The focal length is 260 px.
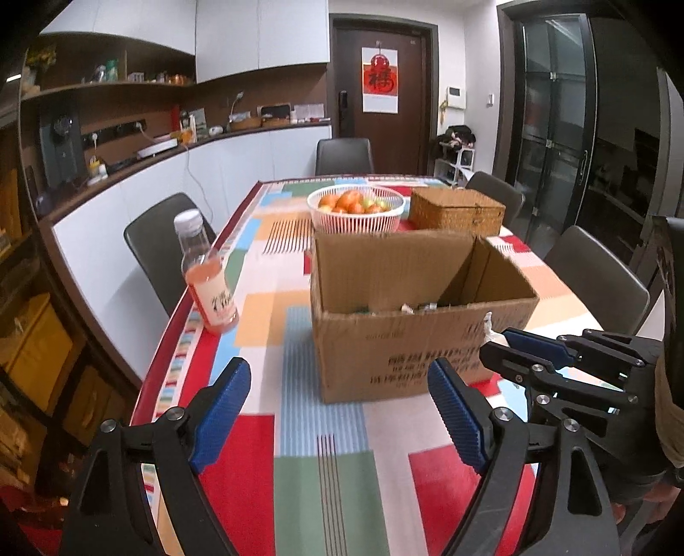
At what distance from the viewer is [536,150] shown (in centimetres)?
122.2

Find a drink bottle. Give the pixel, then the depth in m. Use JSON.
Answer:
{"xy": [206, 273], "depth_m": 0.334}

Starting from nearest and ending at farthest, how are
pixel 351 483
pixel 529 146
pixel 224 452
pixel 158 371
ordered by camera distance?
pixel 351 483, pixel 224 452, pixel 158 371, pixel 529 146

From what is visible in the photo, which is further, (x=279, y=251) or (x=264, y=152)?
(x=264, y=152)

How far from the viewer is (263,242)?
63.1 centimetres

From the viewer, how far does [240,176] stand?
1821mm

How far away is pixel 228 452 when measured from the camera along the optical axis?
241mm

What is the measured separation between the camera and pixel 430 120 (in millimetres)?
1915

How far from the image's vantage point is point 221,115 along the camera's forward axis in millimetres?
1703

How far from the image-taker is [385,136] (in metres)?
2.148

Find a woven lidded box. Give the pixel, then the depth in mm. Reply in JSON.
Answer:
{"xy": [457, 210], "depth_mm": 575}

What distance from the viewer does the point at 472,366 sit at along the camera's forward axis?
0.883ft

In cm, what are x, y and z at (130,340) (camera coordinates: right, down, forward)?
(-82.8, 19.7, 78.9)

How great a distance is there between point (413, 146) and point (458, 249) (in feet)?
7.830

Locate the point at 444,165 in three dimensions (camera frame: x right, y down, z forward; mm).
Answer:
(955, -1138, 2051)

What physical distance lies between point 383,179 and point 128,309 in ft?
3.972

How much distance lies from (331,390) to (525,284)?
245 mm

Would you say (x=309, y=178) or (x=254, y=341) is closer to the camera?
(x=254, y=341)

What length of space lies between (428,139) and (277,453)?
2.546m
